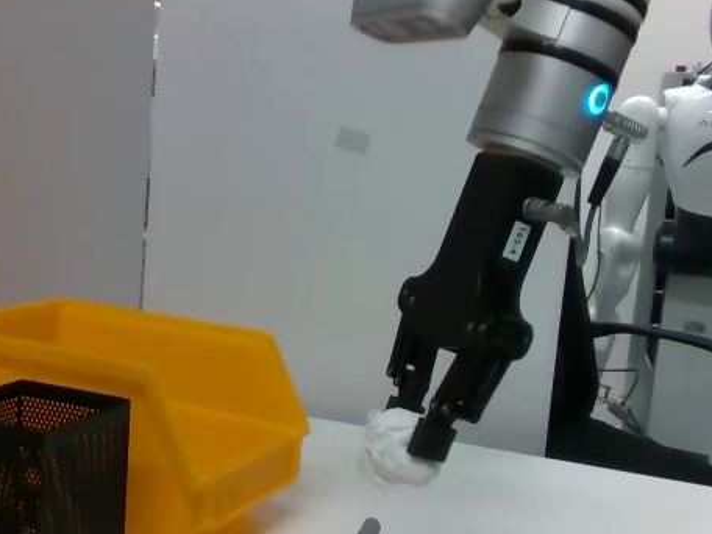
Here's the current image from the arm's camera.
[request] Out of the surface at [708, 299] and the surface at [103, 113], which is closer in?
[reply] the surface at [103, 113]
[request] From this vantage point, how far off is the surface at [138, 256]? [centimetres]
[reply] 90.1 cm
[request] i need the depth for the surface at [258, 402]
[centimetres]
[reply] 63.4 cm
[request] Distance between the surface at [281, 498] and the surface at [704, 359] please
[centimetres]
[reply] 194.6 cm
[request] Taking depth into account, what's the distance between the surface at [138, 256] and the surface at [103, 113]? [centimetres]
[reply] 14.8 cm
